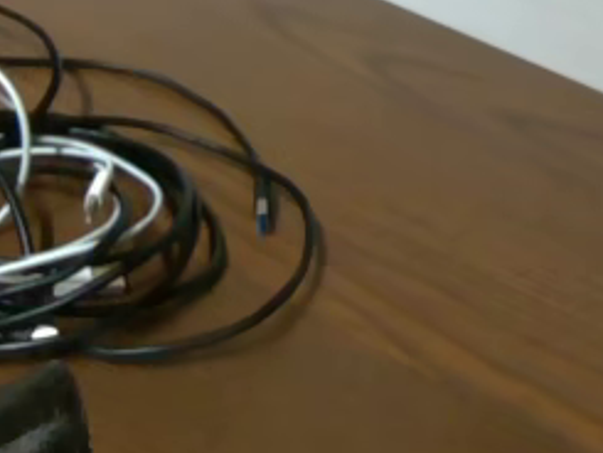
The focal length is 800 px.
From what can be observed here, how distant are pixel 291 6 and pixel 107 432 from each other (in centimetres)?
38.6

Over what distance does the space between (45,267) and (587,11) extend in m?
0.42

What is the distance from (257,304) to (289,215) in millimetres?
64

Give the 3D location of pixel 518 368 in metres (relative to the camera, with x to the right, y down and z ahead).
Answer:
(0.095, 0.063, 0.346)

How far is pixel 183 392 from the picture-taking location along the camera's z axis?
0.32 meters

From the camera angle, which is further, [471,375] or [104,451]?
[471,375]

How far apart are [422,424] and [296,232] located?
0.12m

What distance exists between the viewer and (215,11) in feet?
1.87

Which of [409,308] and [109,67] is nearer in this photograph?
[409,308]

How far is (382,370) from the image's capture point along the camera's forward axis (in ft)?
1.10

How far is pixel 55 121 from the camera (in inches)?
16.01

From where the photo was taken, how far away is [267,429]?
1.007 feet

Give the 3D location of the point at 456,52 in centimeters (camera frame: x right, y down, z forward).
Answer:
(11.7, -13.1, 59.1)

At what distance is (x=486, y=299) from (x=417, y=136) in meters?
0.14

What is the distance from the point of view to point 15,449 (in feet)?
0.28

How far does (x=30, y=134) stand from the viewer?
1.270 ft

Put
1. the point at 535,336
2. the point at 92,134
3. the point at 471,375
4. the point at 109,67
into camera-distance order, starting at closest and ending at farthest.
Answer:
the point at 471,375 < the point at 535,336 < the point at 92,134 < the point at 109,67

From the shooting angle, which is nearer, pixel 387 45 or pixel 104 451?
pixel 104 451

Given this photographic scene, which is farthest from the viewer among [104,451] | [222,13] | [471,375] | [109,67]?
[222,13]

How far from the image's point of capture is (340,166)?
44.6 centimetres

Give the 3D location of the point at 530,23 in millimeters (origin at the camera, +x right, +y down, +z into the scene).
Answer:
(176, -157, 590)

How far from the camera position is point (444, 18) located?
0.63 m
